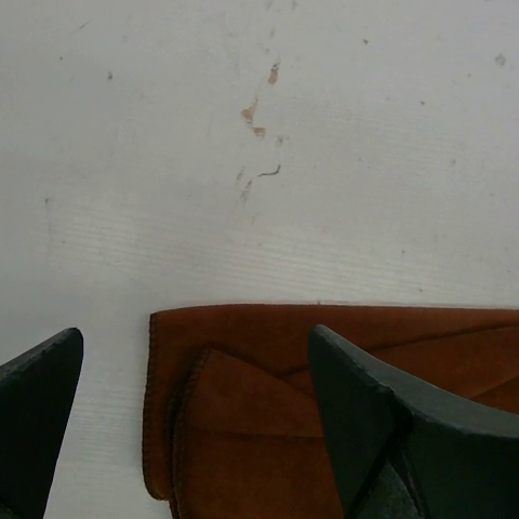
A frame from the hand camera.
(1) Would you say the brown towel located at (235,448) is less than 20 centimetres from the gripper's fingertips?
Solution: Yes
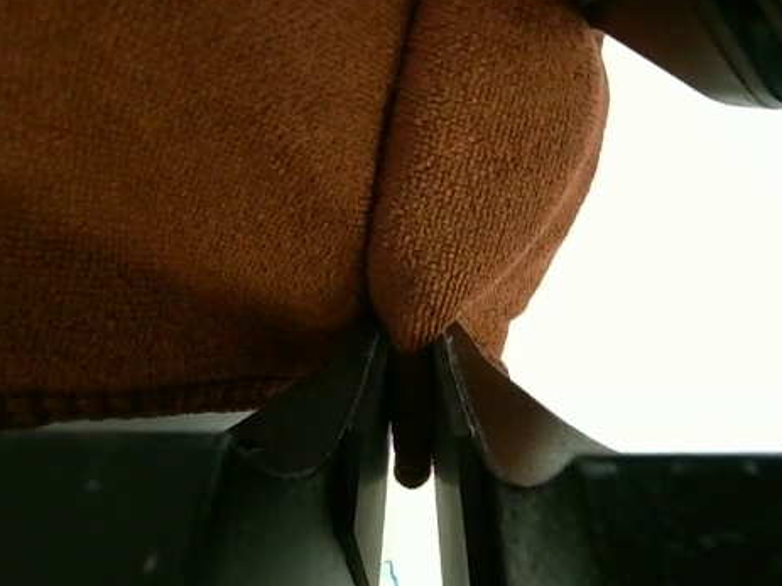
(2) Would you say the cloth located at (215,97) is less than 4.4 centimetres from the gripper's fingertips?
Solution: No
